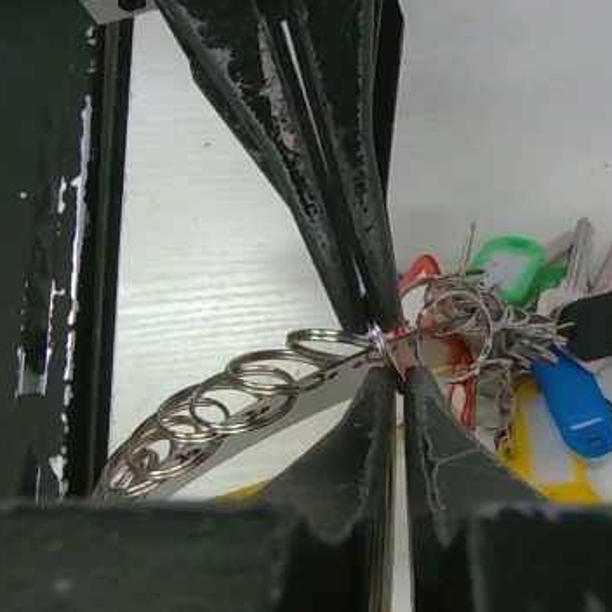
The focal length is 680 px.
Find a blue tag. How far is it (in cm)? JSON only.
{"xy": [581, 412], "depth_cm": 22.3}
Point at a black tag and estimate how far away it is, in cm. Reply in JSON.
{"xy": [605, 325], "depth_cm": 23.7}
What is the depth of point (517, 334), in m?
0.219
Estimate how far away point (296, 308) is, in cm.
25.3
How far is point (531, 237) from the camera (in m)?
0.259
